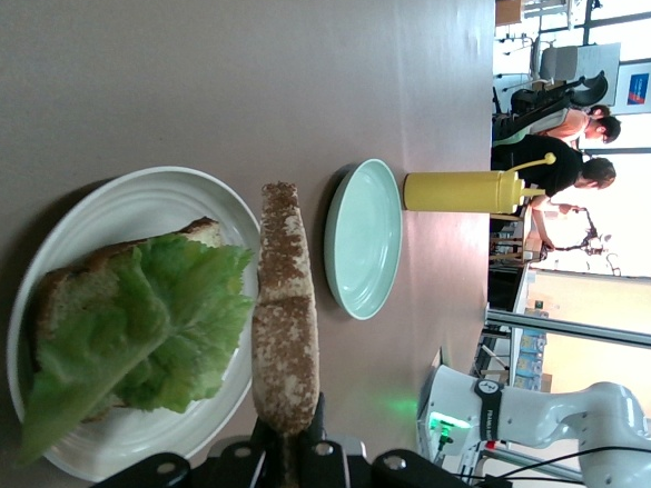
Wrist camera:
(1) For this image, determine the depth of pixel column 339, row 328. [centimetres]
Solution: I'd estimate 55.5 centimetres.
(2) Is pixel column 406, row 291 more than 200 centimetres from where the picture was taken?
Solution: No
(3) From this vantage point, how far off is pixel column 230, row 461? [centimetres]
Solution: The depth is 11.1 centimetres.
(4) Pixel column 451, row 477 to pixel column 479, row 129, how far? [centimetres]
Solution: Best guess: 127.5 centimetres.
